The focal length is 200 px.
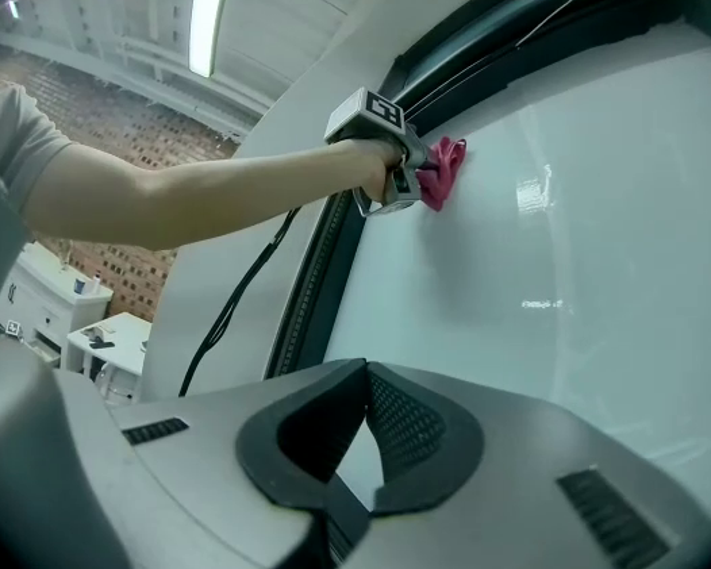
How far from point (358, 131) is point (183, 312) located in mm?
474

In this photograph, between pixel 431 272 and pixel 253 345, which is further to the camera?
pixel 253 345

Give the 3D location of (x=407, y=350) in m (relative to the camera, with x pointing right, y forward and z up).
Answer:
(0.069, 0.265, -0.090)

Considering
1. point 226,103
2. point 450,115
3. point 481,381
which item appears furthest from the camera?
point 226,103

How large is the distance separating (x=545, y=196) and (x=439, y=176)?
174mm

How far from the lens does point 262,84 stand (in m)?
1.19

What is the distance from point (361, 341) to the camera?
0.35 m

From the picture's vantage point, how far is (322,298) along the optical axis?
44.4 centimetres

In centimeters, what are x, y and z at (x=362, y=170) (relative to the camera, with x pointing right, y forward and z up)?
(0.8, 21.8, 13.4)

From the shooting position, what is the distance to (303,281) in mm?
446

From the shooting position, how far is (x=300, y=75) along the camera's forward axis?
1120 millimetres

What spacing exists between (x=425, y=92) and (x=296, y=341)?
0.59m

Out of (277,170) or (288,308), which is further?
(288,308)

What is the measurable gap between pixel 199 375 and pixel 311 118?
756 mm

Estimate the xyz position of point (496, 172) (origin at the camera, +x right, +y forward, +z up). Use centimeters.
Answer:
(20.0, 22.4, 15.5)

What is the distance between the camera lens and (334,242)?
46.5 cm

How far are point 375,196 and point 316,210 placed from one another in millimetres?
313

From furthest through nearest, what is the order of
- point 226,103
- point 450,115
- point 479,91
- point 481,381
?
point 226,103 > point 450,115 > point 479,91 > point 481,381

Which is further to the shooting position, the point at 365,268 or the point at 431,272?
the point at 365,268

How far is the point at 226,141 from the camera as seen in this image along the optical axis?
1.42 metres

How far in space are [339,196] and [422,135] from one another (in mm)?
263

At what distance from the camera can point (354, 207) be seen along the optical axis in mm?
491

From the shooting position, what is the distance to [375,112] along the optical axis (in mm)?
193
